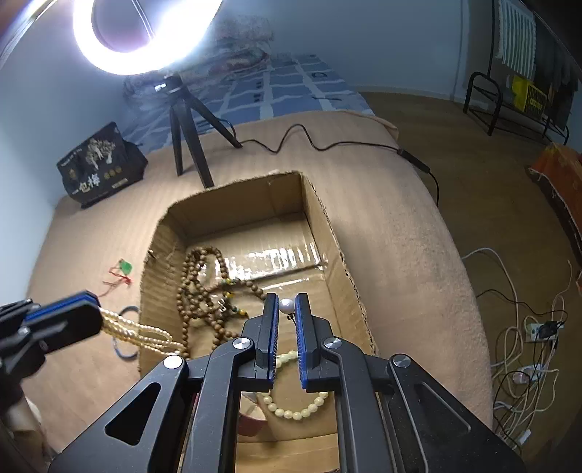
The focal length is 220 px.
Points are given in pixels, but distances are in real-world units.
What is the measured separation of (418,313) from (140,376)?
0.257 meters

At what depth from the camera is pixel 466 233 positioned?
57.0 cm

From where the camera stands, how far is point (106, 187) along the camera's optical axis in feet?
1.250

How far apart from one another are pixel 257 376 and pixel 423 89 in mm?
1936

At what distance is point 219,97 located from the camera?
667mm

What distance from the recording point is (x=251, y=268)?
23.4 cm

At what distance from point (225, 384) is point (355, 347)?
4.9 cm

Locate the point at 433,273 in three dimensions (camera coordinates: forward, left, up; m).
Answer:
(0.205, -0.160, -0.034)

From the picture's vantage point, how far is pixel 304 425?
0.141 meters

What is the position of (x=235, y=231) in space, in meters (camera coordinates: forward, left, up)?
(0.265, 0.061, 0.013)

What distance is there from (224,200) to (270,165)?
0.135 metres

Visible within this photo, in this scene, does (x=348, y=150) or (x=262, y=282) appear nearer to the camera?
(x=262, y=282)

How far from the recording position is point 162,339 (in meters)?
0.146

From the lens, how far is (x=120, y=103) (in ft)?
2.334

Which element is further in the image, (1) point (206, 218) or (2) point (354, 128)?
(2) point (354, 128)

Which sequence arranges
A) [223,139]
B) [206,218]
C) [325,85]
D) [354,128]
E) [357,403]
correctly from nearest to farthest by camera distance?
[357,403]
[206,218]
[354,128]
[223,139]
[325,85]

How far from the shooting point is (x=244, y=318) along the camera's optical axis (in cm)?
20.6

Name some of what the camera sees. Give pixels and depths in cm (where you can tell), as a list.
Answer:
- tripod (189, 127): 27.1 cm
- ring light (145, 32)
- long brown bead necklace (196, 287)
- cream bead bracelet (298, 414)
- open cardboard box (323, 219): 19.0 cm
- black printed bag (98, 163)
